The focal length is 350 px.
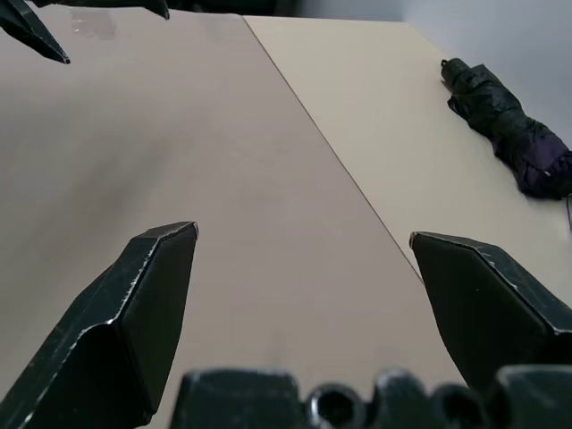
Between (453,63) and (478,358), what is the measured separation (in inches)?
25.65

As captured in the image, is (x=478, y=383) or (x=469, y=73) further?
(x=469, y=73)

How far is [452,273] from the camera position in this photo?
8.1cm

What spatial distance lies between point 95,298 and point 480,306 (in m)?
0.073

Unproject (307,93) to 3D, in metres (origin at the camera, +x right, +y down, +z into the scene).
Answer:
(0.035, -0.175, 0.515)

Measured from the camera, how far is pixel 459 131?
20.74 inches

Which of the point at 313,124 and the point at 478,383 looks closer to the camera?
the point at 478,383

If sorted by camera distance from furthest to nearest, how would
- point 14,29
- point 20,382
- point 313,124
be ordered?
point 313,124
point 14,29
point 20,382

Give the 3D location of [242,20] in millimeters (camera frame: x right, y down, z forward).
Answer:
(-78, -370, 670)

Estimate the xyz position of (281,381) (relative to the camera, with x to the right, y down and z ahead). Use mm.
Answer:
(0, 26, 54)

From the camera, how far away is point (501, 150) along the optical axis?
19.05 inches

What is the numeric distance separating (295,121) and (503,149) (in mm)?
292

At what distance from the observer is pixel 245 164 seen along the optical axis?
0.372 m

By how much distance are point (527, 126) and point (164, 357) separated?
1.761 feet

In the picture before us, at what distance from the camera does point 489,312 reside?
0.068 meters

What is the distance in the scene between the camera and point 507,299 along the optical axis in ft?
0.209

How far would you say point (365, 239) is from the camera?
13.15 inches

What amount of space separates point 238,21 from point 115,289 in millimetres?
712

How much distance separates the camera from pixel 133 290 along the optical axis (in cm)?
6.2

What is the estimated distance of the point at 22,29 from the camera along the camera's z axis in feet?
0.679

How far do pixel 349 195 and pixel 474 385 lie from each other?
12.12 inches

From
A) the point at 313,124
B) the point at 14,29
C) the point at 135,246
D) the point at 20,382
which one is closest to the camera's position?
the point at 20,382

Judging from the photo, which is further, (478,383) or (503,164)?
(503,164)
